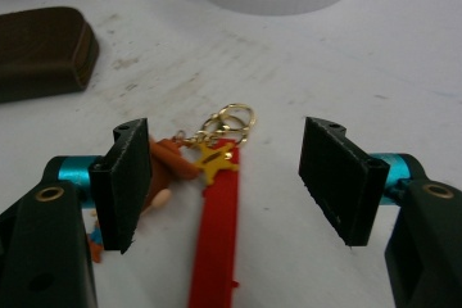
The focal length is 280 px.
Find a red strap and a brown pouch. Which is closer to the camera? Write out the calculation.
Red strap: at (214, 284), depth ≈ 12.5 cm
Brown pouch: at (21, 55), depth ≈ 19.9 cm
Comparison: 12.5 < 19.9
Closer to the camera: red strap
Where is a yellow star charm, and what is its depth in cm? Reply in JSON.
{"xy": [214, 162], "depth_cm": 15.7}
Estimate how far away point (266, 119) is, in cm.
18.4
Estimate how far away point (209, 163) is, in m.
0.157
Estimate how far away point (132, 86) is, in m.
0.211
